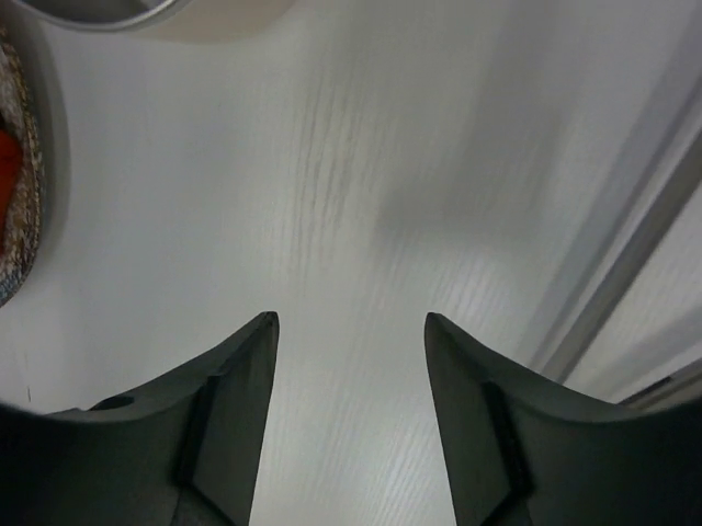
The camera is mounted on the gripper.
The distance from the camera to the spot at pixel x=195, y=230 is 0.220 m.
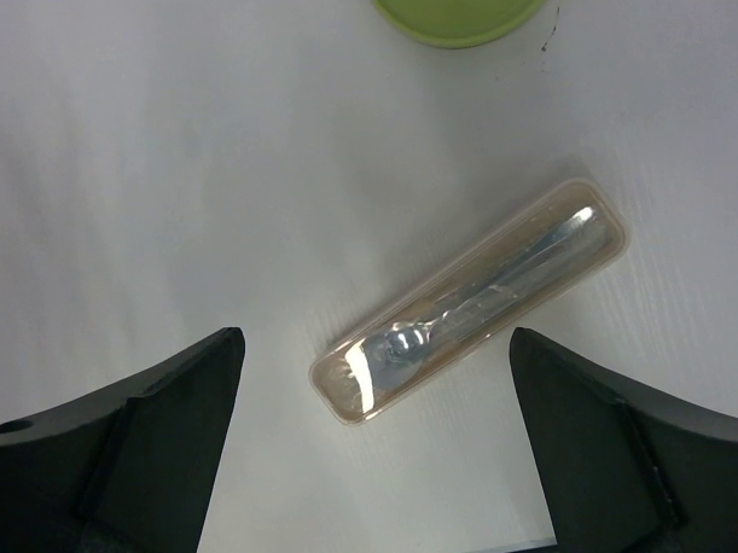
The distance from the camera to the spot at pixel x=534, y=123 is 0.262 m.
